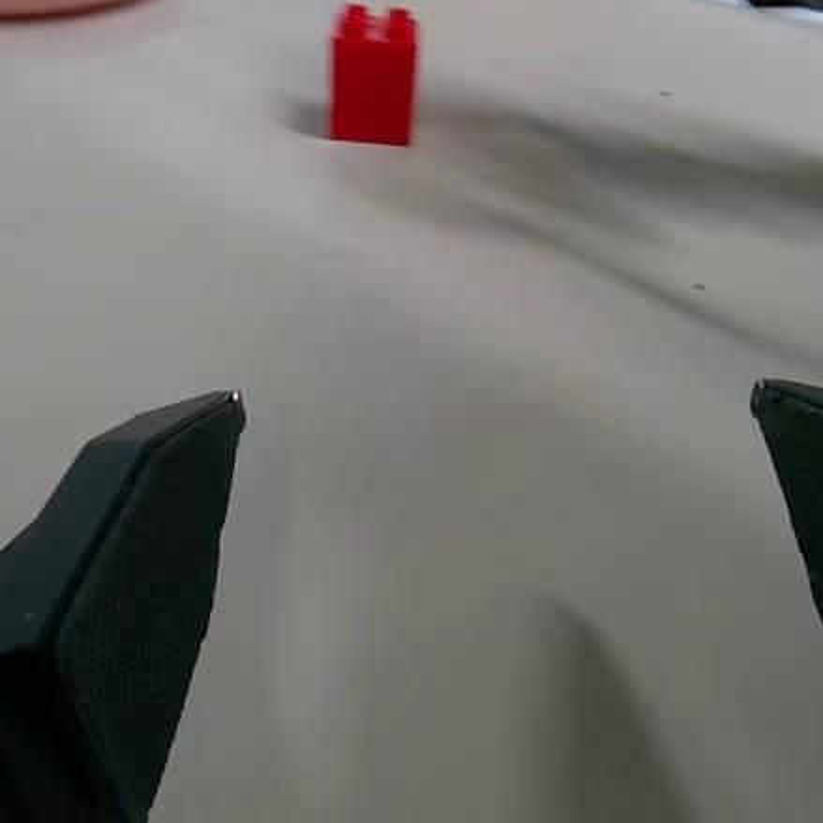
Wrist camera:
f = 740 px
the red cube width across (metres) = 0.030
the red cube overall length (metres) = 0.045
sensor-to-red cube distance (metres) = 0.253
